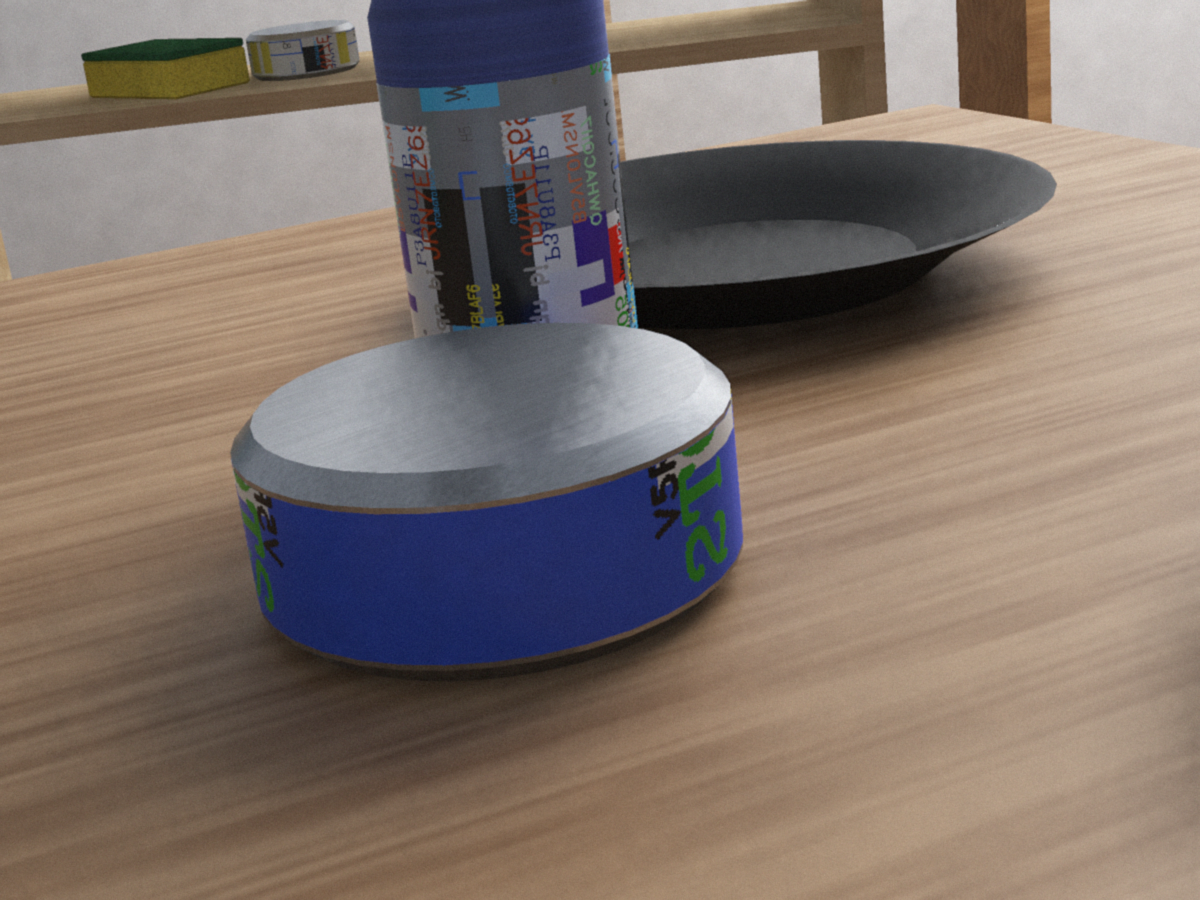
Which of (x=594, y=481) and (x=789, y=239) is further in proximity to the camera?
(x=789, y=239)

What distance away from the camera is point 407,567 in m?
0.254

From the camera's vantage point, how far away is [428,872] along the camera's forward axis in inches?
8.49

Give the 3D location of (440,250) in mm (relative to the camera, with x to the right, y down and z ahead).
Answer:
(-32, -40, 341)

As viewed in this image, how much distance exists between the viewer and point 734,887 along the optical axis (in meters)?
0.206

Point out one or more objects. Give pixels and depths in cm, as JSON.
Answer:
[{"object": "plate", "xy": [809, 224], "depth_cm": 50.8}]

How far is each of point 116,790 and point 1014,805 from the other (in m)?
0.125

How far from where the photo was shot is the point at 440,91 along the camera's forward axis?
32.8cm

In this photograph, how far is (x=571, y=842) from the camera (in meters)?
0.219

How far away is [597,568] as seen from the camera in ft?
0.844

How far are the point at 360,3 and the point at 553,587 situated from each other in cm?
269.3

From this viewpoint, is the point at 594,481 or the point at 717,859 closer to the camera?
the point at 717,859

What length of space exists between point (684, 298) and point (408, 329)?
90 millimetres

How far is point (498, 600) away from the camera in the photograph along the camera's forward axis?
254 mm

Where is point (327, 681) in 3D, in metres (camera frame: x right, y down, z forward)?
(-0.043, 0.037, 0.269)

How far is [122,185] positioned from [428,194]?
2.696 metres

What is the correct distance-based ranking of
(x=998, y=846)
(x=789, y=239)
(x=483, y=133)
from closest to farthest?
(x=998, y=846) < (x=483, y=133) < (x=789, y=239)

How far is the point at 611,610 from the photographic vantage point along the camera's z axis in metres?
0.260
